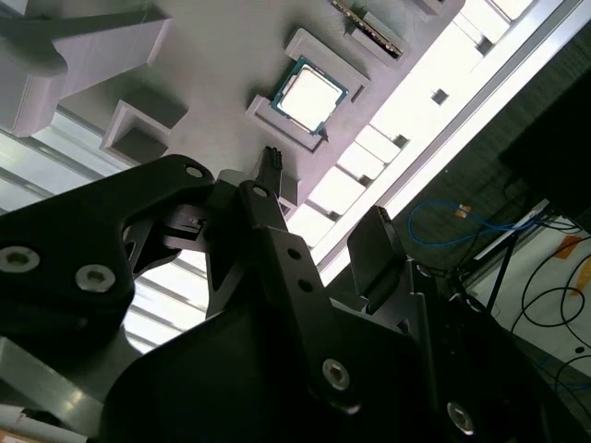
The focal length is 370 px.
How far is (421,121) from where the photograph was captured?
0.262 m

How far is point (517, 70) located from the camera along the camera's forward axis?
0.243 m

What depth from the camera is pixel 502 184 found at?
1211mm

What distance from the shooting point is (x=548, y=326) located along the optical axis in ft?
4.538

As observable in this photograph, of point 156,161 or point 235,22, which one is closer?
point 156,161

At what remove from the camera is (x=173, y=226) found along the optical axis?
0.105 meters

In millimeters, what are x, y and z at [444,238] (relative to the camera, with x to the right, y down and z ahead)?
(550, 70, 1335)

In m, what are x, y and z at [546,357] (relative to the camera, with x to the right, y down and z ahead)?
(1.042, 0.573, 1.495)

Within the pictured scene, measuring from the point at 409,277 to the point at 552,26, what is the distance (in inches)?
8.74

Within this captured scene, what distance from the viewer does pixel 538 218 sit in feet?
3.215

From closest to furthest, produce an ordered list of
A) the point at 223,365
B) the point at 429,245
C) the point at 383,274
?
the point at 223,365, the point at 383,274, the point at 429,245

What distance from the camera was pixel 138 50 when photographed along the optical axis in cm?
20.5

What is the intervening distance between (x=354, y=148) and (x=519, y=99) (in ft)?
3.448

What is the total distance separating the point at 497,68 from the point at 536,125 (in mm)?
1058

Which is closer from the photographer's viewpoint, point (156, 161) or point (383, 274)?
point (156, 161)

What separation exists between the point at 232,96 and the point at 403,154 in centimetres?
13.2

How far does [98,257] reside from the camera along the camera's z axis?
6.9cm

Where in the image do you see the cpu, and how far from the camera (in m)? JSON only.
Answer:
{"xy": [307, 95], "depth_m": 0.233}
